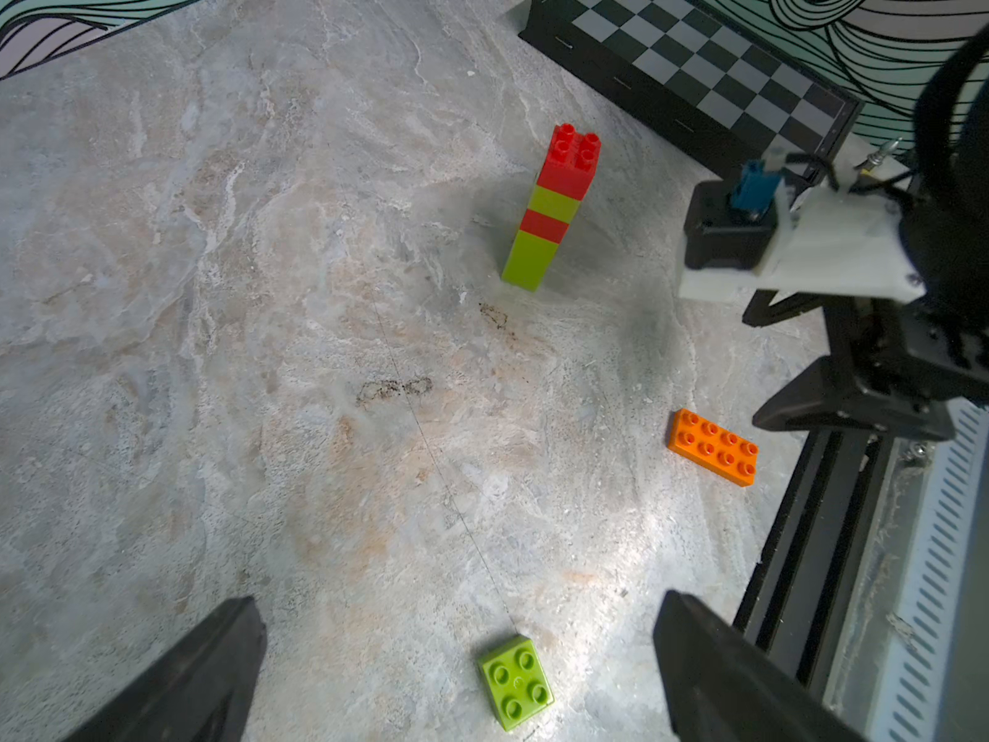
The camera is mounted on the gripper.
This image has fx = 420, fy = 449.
Q: Using pixel coordinates with the origin at the top-left corner, does the orange brick seen at (713, 446) have a smaller x value than the lime-green square brick seen at (520, 691)?
A: No
Q: Is the lime-green square brick seen at (520, 691)'s pixel column index in the image higher than the orange brick seen at (713, 446)'s?
A: No
